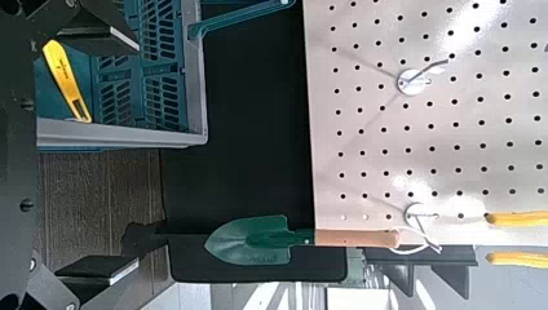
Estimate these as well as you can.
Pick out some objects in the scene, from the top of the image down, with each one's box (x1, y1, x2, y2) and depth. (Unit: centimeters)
- white pegboard: [304, 0, 548, 245]; 34.8 cm
- teal plastic crate: [35, 0, 189, 132]; 33.3 cm
- yellow handled tool: [43, 40, 92, 123]; 30.2 cm
- white pegboard hook: [397, 59, 448, 96]; 36.0 cm
- white pegboard hook: [405, 203, 442, 254]; 36.0 cm
- yellow handled tool: [486, 211, 548, 227]; 26.0 cm
- yellow utility knife: [486, 211, 548, 269]; 27.7 cm
- green garden trowel: [206, 216, 399, 265]; 31.7 cm
- yellow handled tool: [486, 252, 548, 269]; 27.6 cm

